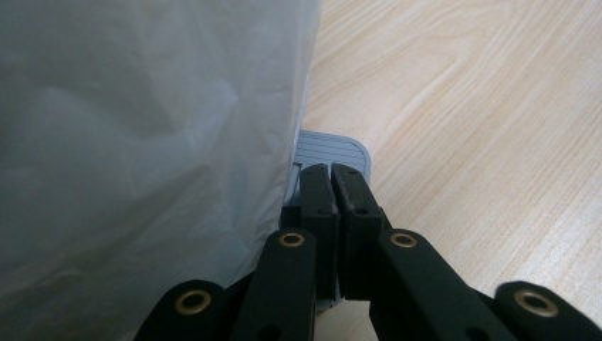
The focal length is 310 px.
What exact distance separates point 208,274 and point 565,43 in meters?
0.22

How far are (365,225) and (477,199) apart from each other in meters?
0.09

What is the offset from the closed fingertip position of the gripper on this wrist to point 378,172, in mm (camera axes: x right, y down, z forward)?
(27, -7, 33)

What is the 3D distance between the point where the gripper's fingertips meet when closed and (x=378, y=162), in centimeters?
4.7

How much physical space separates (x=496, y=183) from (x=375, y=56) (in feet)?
0.33

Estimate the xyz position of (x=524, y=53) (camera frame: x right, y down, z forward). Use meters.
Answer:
(0.127, -0.067, 0.173)

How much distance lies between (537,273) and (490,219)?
0.080 feet

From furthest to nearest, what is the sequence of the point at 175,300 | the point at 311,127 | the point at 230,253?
the point at 311,127, the point at 230,253, the point at 175,300

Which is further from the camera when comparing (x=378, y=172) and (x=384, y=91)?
(x=384, y=91)

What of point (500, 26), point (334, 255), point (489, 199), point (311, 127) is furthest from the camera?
point (500, 26)

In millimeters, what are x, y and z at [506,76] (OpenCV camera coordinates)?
(112, -52, 167)

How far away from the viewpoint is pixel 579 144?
0.14 meters

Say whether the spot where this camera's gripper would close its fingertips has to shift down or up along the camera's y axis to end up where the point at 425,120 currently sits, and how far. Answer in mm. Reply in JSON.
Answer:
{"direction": "up", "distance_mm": 34}

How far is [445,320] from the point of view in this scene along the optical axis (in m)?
0.05

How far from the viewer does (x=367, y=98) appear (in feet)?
0.56

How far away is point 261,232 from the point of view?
113 millimetres

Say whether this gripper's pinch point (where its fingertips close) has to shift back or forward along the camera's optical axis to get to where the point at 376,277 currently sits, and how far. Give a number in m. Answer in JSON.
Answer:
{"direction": "back", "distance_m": 0.041}

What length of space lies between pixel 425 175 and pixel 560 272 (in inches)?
2.37

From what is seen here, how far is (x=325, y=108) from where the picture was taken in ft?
0.56

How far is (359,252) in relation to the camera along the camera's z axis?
7.7 cm

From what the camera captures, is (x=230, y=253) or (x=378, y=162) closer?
(x=230, y=253)

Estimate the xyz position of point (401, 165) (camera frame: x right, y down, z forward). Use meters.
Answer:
(0.048, -0.003, 0.147)

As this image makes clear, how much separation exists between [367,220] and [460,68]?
0.14 meters

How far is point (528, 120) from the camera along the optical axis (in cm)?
15.0

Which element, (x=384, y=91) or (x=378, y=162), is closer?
(x=378, y=162)

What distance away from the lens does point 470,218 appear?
130 mm

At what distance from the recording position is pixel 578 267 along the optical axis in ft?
0.38
